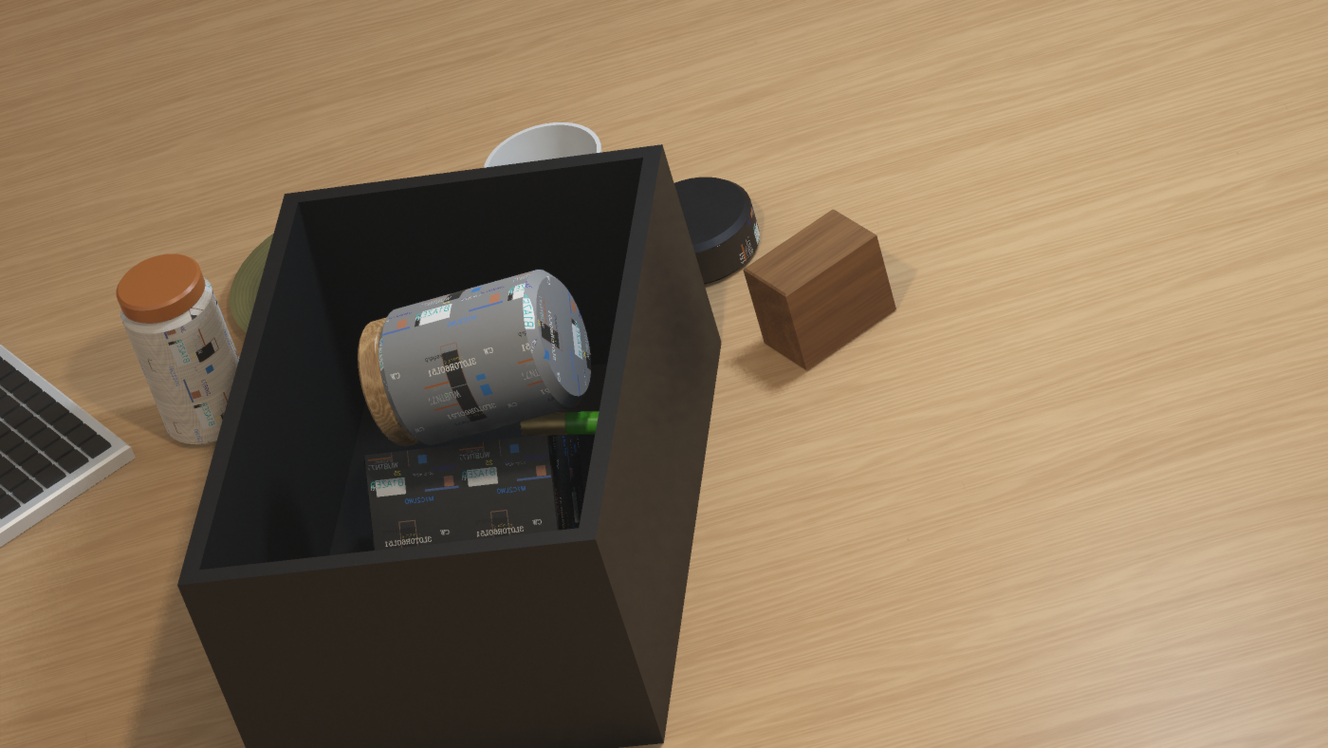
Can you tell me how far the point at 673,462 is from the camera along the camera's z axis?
108.05 inches

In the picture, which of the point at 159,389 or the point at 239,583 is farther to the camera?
the point at 159,389

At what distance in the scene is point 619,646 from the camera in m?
2.584

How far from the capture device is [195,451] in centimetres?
296.7

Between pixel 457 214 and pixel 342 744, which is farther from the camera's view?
pixel 457 214

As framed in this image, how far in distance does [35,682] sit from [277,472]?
22.2cm

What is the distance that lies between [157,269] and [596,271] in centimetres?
30.0

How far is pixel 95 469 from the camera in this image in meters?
2.958

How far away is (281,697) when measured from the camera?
104.01 inches

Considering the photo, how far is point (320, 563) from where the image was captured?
257.3cm

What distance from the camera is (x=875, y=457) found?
2792 mm

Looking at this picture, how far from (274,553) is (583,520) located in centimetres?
27.6

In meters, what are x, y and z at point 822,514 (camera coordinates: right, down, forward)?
(0.101, 0.089, 2.761)

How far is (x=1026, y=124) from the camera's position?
302.6cm

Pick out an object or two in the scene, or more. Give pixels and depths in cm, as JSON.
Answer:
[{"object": "jar", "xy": [179, 344], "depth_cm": 290.8}, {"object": "block", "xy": [820, 289], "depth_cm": 285.0}]

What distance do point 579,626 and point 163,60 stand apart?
36.85 inches

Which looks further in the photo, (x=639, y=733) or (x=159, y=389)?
(x=159, y=389)

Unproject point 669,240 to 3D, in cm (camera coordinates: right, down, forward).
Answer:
(0.3, -8.6, 280.3)
